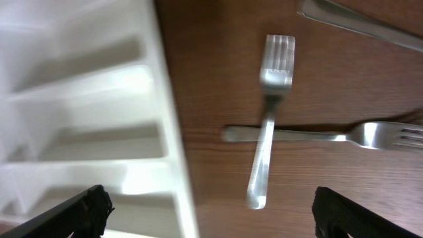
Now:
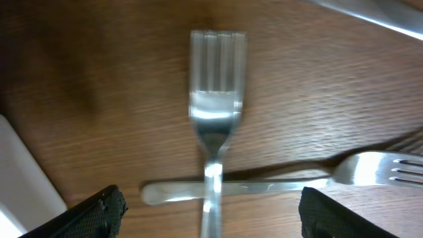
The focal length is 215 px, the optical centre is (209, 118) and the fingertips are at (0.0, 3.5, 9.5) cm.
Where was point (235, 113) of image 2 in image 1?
[286, 83]
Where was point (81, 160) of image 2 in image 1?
[196, 106]
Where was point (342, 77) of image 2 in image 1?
[355, 70]
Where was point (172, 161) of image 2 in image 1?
[246, 113]
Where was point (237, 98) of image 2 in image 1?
[288, 75]
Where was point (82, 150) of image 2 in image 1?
[198, 100]
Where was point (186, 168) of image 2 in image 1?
[253, 119]
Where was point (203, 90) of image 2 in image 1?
[268, 69]
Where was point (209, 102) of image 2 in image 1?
[272, 75]
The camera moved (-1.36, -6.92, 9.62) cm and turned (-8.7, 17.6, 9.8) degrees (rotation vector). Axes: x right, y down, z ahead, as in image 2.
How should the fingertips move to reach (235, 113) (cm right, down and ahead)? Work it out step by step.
Match in image 1: (286, 83)
Lens distortion: small
Without the rotation = (286, 83) rotated by (8.7, -17.6, -9.8) degrees = (209, 44)
Shift in y = 44 - 113 = -69 px
Pixels from centre = 44 - 118 = -74 px
Depth = (focal length * move down - pixels from centre * move ahead) / shift = (215 * (-6.92) - (-74) * 9.62) / (-69) = (-1487.8 - (-711.88)) / (-69) = -775.92 / (-69) = 11.2 cm
Right of the camera = (x - centre x) * depth / focal length = (235 - 209) * 11.2 / 215 = 1.4 cm
Down from the camera = (y - centre y) * depth / focal length = (113 - 118) * 11.2 / 215 = -0.3 cm
From the fingertips = (right, down, depth) - fingertips = (1.4, -0.3, 11.2) - (0.0, 3.5, 9.5) = (1.4, -3.8, 1.7) cm
Between the fingers? no
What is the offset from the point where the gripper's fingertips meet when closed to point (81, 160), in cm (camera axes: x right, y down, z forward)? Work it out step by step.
Match in image 1: (196, 106)
Lens distortion: small
Without the rotation = (196, 106) rotated by (8.7, -17.6, -9.8) degrees = (120, 79)
Shift in y = 79 - 160 = -81 px
Pixels from centre = 79 - 118 = -39 px
Depth = (focal length * move down - pixels from centre * move ahead) / shift = (215 * (-6.92) - (-39) * 9.62) / (-81) = (-1487.8 - (-375.18)) / (-81) = -1112.62 / (-81) = 13.7 cm
Right of the camera = (x - centre x) * depth / focal length = (81 - 209) * 13.7 / 215 = -8.2 cm
Down from the camera = (y - centre y) * depth / focal length = (160 - 118) * 13.7 / 215 = 2.7 cm
From the fingertips = (right, down, depth) - fingertips = (-8.2, 2.7, 13.7) - (0.0, 3.5, 9.5) = (-8.2, -0.8, 4.2) cm
Between the fingers? no
